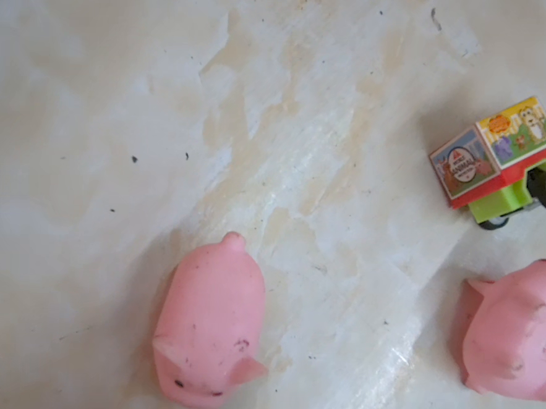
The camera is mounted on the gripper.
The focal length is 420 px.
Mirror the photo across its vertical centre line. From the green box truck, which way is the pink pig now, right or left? Right
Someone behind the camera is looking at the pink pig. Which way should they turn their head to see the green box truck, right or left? Right
